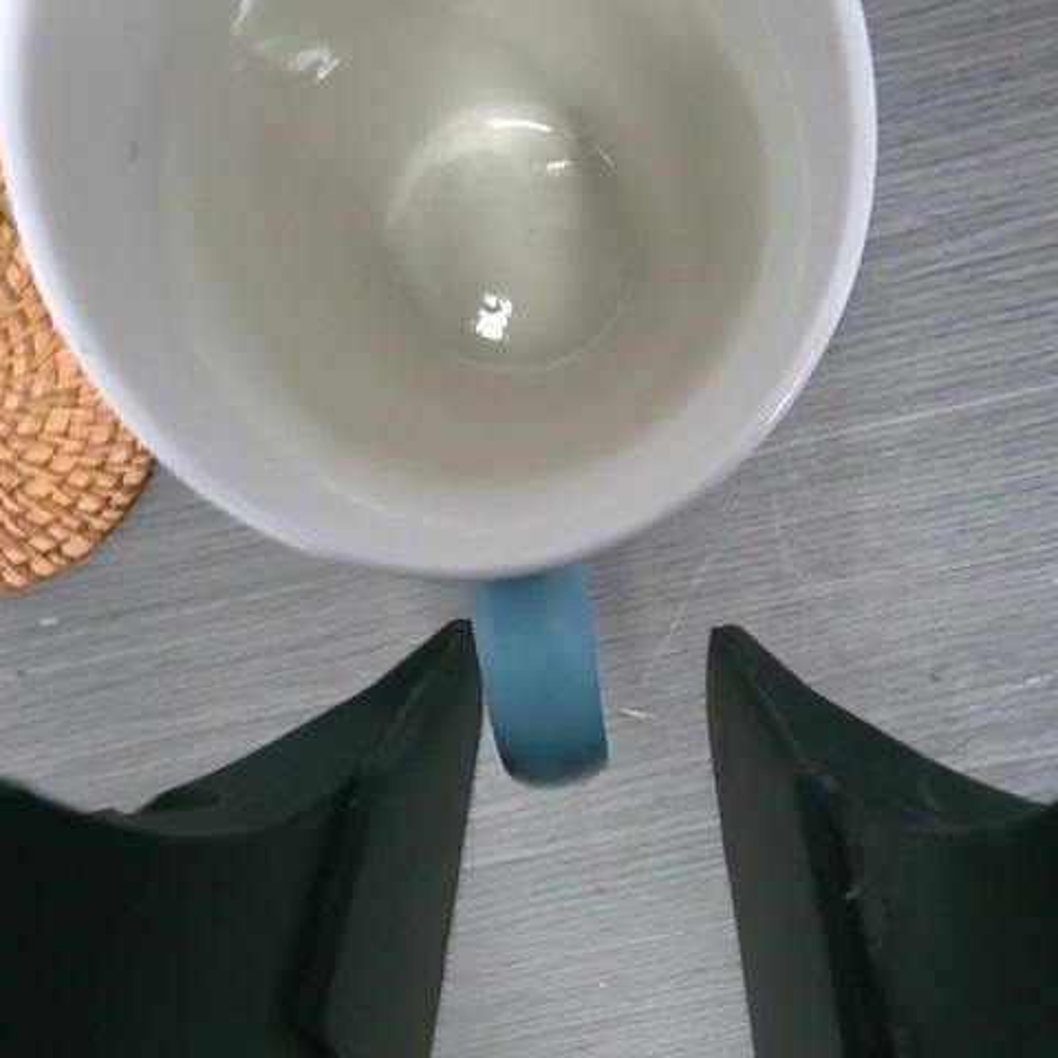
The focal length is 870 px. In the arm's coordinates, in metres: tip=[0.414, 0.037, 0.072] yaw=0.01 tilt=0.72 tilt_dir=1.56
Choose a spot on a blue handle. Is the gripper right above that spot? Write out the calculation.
Blue handle: pixel (532, 618)
Spot straight below the gripper: (592, 642)
Offset right in the image ≈ -0.007 m
Offset up in the image ≈ 0.016 m
Image right, in the arm's axes = (cos(yaw), sin(yaw)) = (cos(0.01), sin(0.01)) = (1.000, 0.010)
Image up, in the arm's axes = (-sin(yaw), cos(yaw)) = (-0.010, 1.000)
Move = offset right × image right + offset up × image up = -0.007 × (1.000, 0.010) + 0.016 × (-0.010, 1.000) = (-0.007, 0.016) m
Target = tip + move = (0.414, 0.037) + (-0.007, 0.016) = (0.407, 0.053) m
Length of the move = √((-0.007)² + 0.016²) = 0.017 m
Lined up (within 0.02 m)? 0.017 < 0.02, so yes
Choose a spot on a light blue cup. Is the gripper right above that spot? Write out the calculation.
Light blue cup: pixel (452, 285)
Spot straight below the gripper: (592, 642)
Offset right in the image ≈ -0.026 m
Offset up in the image ≈ 0.063 m
Image right, in the arm's axes = (cos(yaw), sin(yaw)) = (cos(0.01), sin(0.01)) = (1.000, 0.010)
Image up, in the arm's axes = (-sin(yaw), cos(yaw)) = (-0.010, 1.000)
Move = offset right × image right + offset up × image up = -0.026 × (1.000, 0.010) + 0.063 × (-0.010, 1.000) = (-0.027, 0.063) m
Target = tip + move = (0.414, 0.037) + (-0.027, 0.063) = (0.387, 0.100) m
Length of the move = √((-0.027)² + 0.063²) = 0.069 m
Lined up (within 0.02 m)? 0.069 ≥ 0.02, so no
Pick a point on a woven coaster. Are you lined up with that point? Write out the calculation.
Woven coaster: pixel (27, 472)
Spot straight below the gripper: (592, 642)
Offset right in the image ≈ -0.128 m
Offset up in the image ≈ 0.026 m
Image right, in the arm's axes = (cos(yaw), sin(yaw)) = (cos(0.01), sin(0.01)) = (1.000, 0.010)
Image up, in the arm's axes = (-sin(yaw), cos(yaw)) = (-0.010, 1.000)
Move = offset right × image right + offset up × image up = -0.128 × (1.000, 0.010) + 0.026 × (-0.010, 1.000) = (-0.128, 0.025) m
Target = tip + move = (0.414, 0.037) + (-0.128, 0.025) = (0.286, 0.062) m
Length of the move = √((-0.128)² + 0.025²) = 0.130 m
Lined up (within 0.02 m)? 0.130 ≥ 0.02, so no
